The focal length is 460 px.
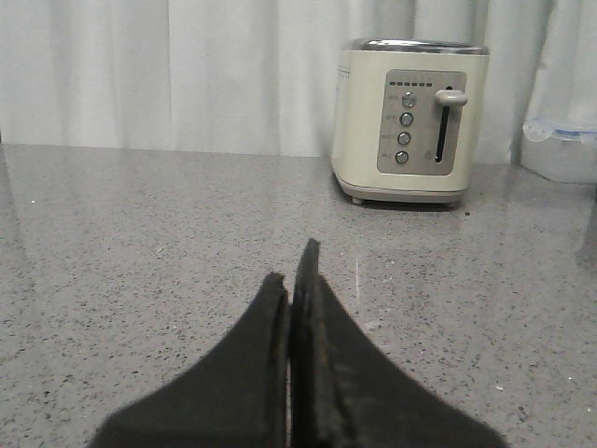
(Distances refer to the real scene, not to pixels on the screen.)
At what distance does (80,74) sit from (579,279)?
2.317 feet

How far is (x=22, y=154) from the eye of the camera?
2.325 ft

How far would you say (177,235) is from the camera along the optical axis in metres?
0.430

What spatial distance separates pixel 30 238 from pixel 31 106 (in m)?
0.411

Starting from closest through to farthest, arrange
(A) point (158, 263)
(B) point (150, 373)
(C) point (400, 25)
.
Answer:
(B) point (150, 373)
(A) point (158, 263)
(C) point (400, 25)

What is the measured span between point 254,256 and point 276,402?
324 mm

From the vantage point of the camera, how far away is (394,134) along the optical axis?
1.595 feet

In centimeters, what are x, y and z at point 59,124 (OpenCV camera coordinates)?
(-38.2, -12.8, 74.0)

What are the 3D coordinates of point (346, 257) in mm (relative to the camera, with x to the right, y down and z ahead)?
(41, 45, 396)

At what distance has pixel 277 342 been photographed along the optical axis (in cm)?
8.7

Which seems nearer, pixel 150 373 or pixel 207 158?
pixel 150 373

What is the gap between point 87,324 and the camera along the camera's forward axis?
0.955 ft

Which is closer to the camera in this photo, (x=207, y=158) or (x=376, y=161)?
(x=376, y=161)

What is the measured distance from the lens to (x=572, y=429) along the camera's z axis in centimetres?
22.1

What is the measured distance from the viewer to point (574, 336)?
11.63 inches

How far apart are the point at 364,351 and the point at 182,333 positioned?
227 mm

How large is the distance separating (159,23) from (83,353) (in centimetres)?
55.7

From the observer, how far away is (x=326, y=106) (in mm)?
732

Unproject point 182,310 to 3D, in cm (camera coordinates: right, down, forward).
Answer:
(-7.8, 7.0, 30.8)

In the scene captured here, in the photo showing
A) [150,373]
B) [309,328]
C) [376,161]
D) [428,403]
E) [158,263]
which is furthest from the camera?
[376,161]

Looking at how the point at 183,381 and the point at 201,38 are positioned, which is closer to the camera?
the point at 183,381

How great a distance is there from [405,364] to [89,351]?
18.1 cm

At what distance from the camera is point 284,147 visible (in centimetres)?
75.6
